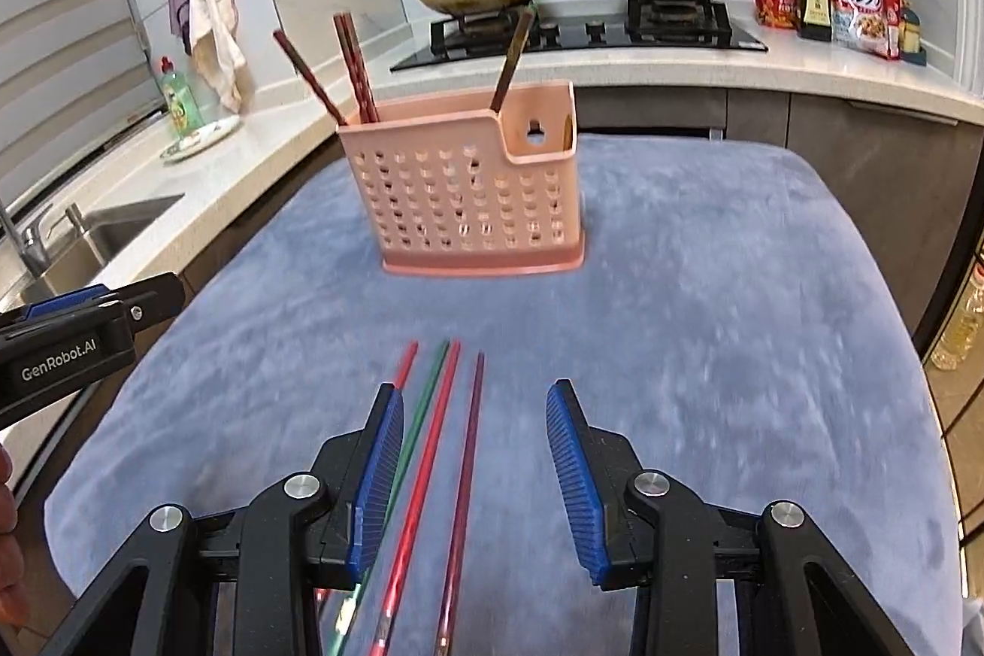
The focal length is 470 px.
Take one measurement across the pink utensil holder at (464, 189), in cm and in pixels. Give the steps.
Real span ≈ 16.1 cm
Opposite edges: (453, 92), (471, 276)
Span in pixels = √((471 − 453)² + (276 − 92)²) = 185 px
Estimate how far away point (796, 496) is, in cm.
20.0
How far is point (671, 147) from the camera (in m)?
0.54
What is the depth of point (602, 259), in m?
0.40
